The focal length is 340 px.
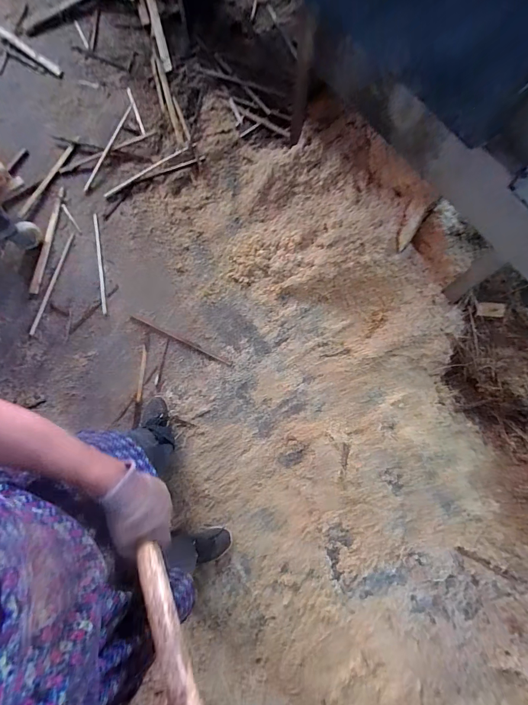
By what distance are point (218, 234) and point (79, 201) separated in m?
0.707

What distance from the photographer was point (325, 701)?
110.8 cm

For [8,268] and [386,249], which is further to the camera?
[8,268]

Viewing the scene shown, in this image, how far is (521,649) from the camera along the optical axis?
3.721 ft

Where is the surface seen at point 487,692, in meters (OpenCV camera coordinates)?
(0.742, 1.128, 1.115)

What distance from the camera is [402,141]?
100.1cm

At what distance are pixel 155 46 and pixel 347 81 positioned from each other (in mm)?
1192

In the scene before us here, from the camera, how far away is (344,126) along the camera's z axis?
47.24 inches

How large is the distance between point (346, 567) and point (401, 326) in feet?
2.951

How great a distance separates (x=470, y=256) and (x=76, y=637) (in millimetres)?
1384

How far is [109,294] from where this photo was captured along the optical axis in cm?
144.9

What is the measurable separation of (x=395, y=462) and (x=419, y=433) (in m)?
0.149

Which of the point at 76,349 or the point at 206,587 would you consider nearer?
the point at 206,587

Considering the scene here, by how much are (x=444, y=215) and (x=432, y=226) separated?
5.0 centimetres

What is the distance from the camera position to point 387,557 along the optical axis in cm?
120.9

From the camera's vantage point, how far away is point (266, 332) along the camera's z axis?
1.399 m

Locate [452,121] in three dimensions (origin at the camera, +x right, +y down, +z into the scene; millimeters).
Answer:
(447, -547, 796)

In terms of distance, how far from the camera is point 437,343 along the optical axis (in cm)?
126.8

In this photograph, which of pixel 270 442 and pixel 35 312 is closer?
pixel 270 442

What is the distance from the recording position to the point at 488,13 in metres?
0.658

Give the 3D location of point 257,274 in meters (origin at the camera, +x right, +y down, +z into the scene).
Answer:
(-0.026, -0.332, 1.430)
